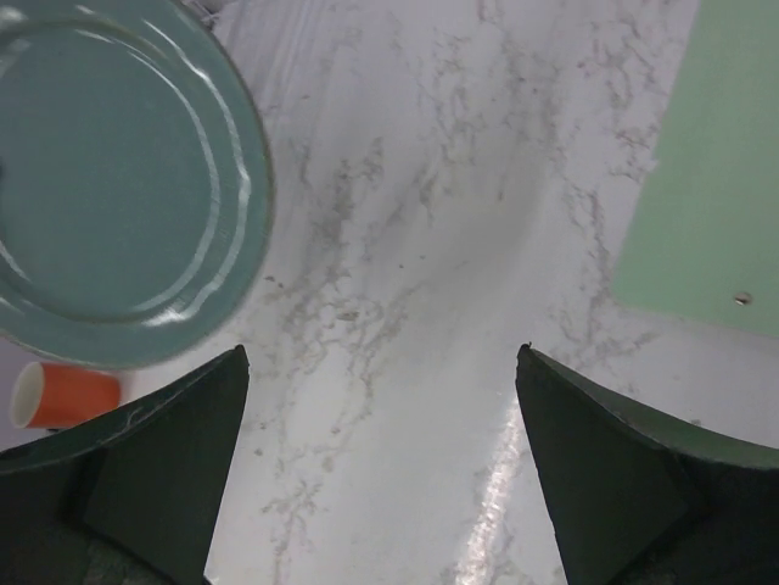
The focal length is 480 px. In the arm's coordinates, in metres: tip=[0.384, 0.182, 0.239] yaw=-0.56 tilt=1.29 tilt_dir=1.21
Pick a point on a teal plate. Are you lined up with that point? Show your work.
Teal plate: pixel (136, 182)
Where the gripper would land if lowered vertically: (573, 419)
Error right in the image ≈ -0.159 m
Error up in the image ≈ 0.121 m
Image right, in the arm's axes = (cos(yaw), sin(yaw)) = (cos(-0.56), sin(-0.56)) = (0.847, -0.531)
Image up, in the arm's axes = (-sin(yaw), cos(yaw)) = (0.531, 0.847)
Move = error right × image right + error up × image up = -0.159 × (0.847, -0.531) + 0.121 × (0.531, 0.847) = (-0.070, 0.187) m
Goal = tip + move = (0.384, 0.182) + (-0.070, 0.187) = (0.314, 0.369) m
Distance to move = √((-0.070)² + 0.187²) = 0.200 m
Lined up (within 0.02 m)? 0.200 ≥ 0.02, so no
